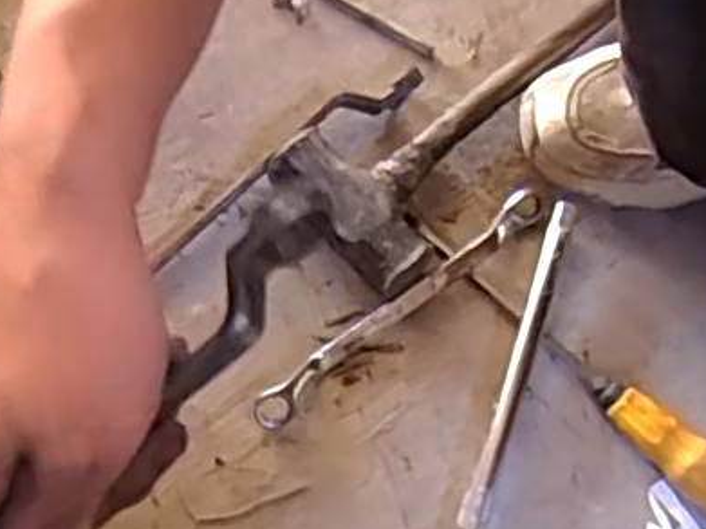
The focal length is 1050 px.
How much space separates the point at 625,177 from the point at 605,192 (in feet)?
0.068

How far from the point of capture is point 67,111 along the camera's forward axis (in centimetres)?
27.1

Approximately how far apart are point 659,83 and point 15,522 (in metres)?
0.322

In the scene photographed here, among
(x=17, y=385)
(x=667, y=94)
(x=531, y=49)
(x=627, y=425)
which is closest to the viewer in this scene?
(x=17, y=385)

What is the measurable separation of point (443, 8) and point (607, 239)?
19.4 centimetres

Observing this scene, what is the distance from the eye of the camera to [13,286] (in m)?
0.268

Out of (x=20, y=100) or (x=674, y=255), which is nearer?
(x=20, y=100)

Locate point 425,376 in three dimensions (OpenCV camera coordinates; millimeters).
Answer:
(43, 67, 624)

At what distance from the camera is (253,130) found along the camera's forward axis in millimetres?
674

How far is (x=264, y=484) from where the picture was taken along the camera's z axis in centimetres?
60.0

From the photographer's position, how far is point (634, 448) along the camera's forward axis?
2.006 ft

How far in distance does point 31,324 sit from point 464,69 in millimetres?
482

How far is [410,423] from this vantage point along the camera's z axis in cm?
61.6

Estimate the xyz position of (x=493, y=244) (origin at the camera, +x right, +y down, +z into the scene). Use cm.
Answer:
(8.5, -1.2, 63.7)

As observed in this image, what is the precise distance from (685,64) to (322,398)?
29.2 cm

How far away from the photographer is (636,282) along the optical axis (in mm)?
647

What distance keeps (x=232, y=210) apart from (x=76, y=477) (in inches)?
15.52

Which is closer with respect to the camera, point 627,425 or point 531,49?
point 627,425

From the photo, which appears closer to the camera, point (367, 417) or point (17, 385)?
point (17, 385)

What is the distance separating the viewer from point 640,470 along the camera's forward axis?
0.613 meters

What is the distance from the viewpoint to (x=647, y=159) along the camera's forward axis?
623mm

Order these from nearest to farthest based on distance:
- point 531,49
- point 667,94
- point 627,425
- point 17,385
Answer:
point 17,385 < point 667,94 < point 627,425 < point 531,49

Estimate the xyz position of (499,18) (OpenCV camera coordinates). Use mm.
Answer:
(99, -165, 715)
